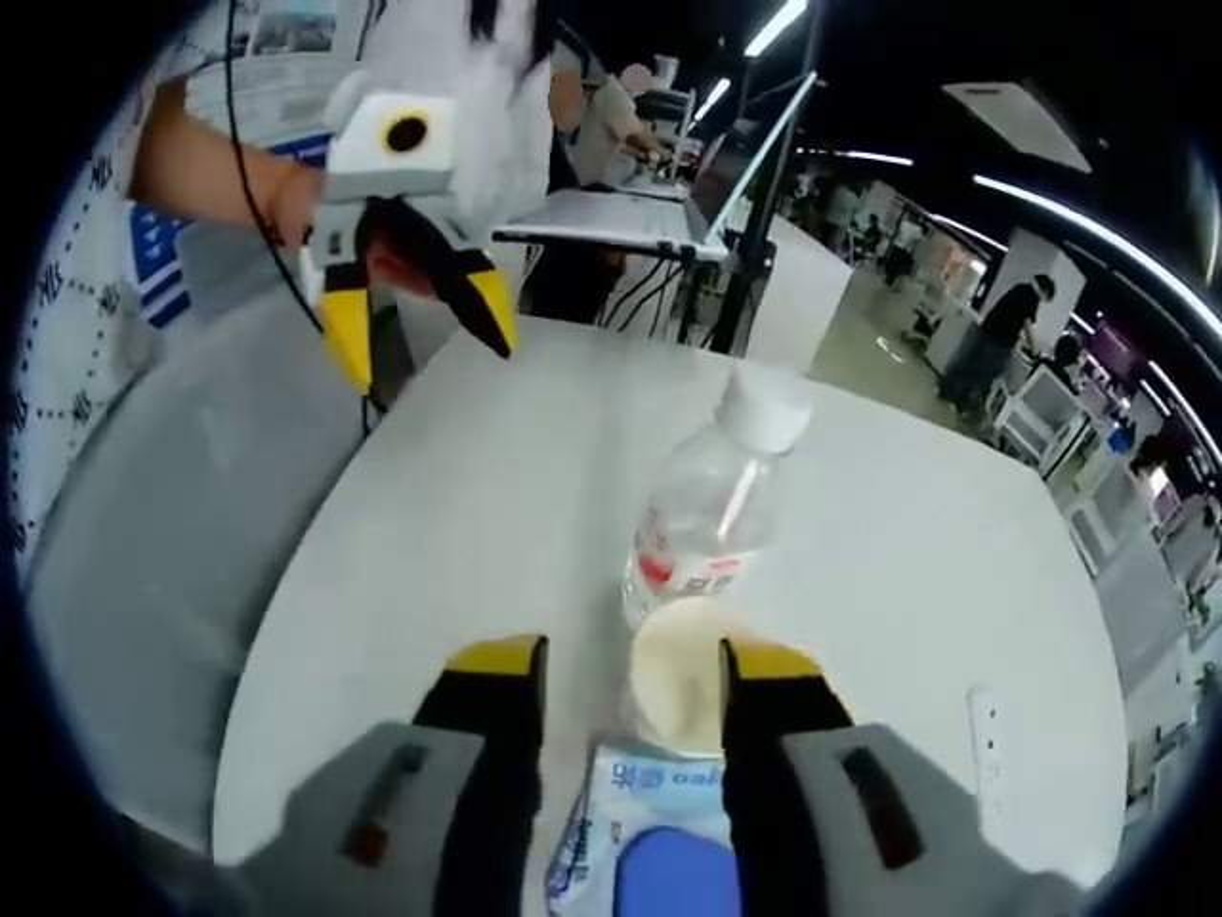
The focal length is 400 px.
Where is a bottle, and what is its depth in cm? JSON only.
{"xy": [711, 514], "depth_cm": 15.4}
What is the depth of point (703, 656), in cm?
15.7
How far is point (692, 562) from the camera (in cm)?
16.6
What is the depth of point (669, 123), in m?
3.413
